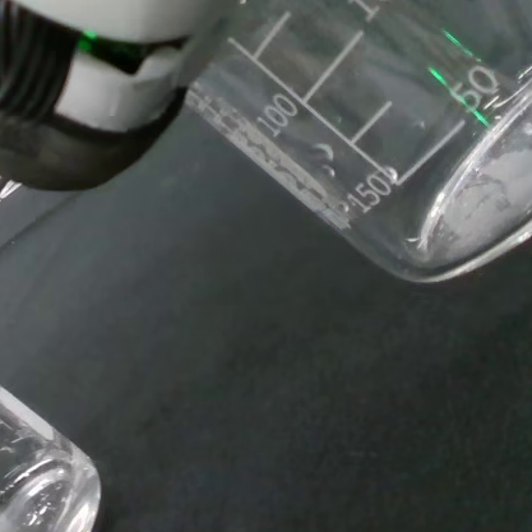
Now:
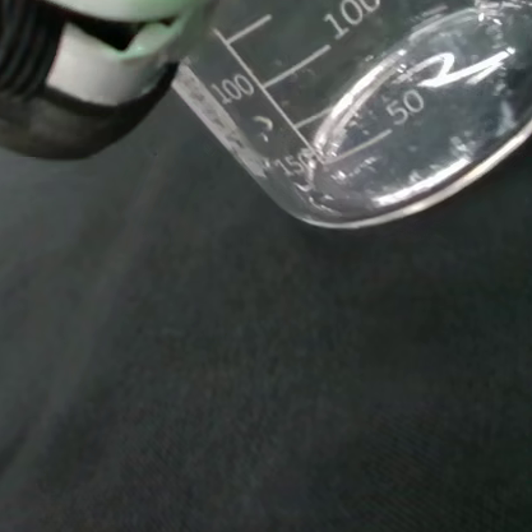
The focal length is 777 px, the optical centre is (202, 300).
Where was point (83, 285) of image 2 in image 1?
[238, 410]
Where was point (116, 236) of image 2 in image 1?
[267, 360]
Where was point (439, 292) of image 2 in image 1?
out of view
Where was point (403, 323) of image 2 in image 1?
out of view
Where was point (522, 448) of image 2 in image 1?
out of view
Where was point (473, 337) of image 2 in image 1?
out of view
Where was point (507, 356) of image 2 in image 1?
out of view
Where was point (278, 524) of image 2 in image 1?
out of view
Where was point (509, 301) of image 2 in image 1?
out of view
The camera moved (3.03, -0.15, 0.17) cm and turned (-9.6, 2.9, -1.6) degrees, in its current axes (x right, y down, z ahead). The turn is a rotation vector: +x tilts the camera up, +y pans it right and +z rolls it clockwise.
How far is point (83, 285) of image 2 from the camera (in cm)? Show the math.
Same point in image 1: (238, 410)
Lens distortion: small
With the camera's turn undone = (238, 410) rotated by (9.6, -2.9, 1.6) degrees = (197, 279)
Disparity in x = 197 - 83 = 114 px
Pixels from centre = 197 - 202 = -5 px
Depth = (focal length * move right - pixels from centre * move ahead) / disparity = (777 * 3.03 - (-5) * 0.17) / 114 = (2354.31 - (-0.85)) / 114 = 2355.16 / 114 = 20.7 cm
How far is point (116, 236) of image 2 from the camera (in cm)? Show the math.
Same point in image 1: (267, 360)
Lens distortion: small
With the camera's turn undone = (267, 360) rotated by (9.6, -2.9, 1.6) degrees = (228, 231)
Disparity in x = 228 - 116 = 112 px
Pixels from centre = 228 - 202 = 26 px
Depth = (focal length * move right - pixels from centre * move ahead) / disparity = (777 * 3.03 - 26 * 0.17) / 112 = (2354.31 - 4.42) / 112 = 2349.89 / 112 = 21.0 cm
